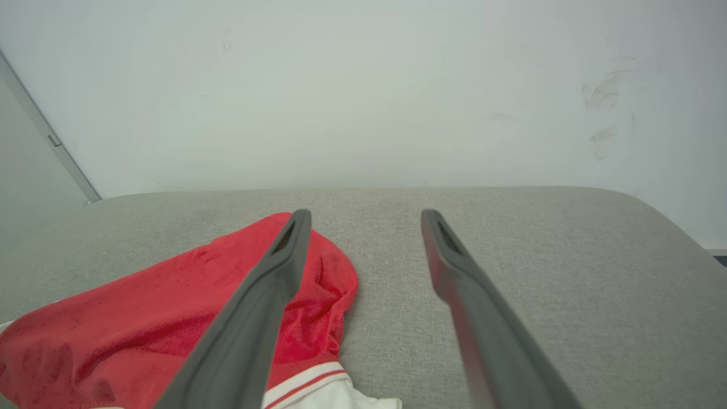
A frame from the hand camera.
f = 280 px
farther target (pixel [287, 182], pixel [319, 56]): pixel [287, 182]
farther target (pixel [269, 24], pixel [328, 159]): pixel [328, 159]
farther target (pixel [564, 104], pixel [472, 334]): pixel [564, 104]
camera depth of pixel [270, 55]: 566mm
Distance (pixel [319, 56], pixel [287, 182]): 317mm
